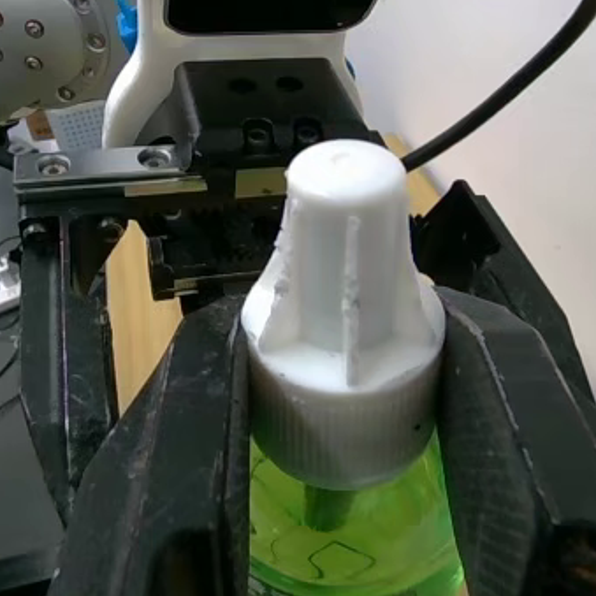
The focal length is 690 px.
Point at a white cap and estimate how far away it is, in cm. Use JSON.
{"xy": [343, 322], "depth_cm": 7.7}
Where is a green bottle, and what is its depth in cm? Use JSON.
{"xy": [356, 574], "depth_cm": 10.1}
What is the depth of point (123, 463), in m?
0.07
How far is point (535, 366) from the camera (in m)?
0.07
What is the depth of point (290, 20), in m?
0.14
